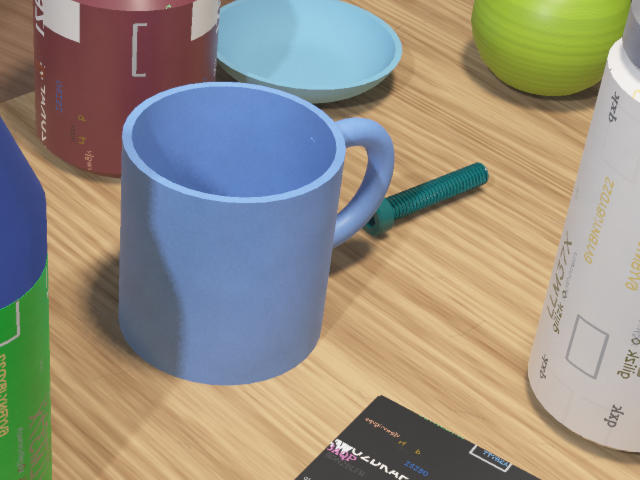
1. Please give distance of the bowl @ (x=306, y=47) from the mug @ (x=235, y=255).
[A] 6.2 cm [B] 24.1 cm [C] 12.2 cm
B
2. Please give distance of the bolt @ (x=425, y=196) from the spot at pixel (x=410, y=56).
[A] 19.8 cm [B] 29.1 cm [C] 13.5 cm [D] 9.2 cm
C
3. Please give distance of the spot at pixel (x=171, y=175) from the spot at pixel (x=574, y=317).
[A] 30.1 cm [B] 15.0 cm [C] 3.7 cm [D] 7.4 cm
B
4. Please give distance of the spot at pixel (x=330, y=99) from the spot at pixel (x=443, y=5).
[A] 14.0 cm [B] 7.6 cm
A
